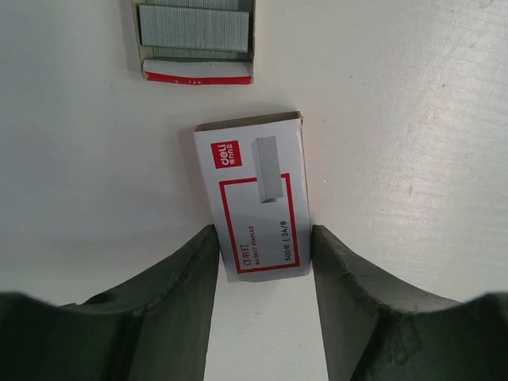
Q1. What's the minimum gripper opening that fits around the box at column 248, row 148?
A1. 3.8 cm.

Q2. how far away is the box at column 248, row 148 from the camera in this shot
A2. 12.4 cm.

